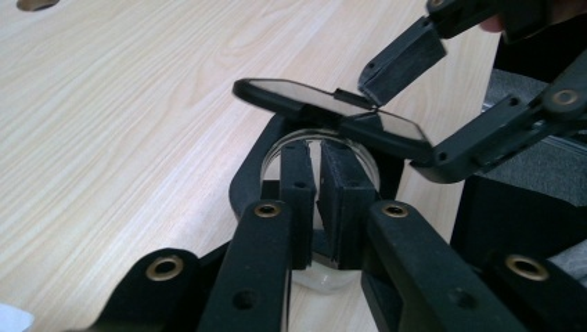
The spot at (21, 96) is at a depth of 27.7 cm.
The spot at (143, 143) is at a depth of 25.1 cm.
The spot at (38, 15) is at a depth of 34.6 cm.
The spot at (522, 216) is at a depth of 29.3 cm.
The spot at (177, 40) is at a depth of 32.8 cm.
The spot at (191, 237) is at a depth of 20.8 cm.
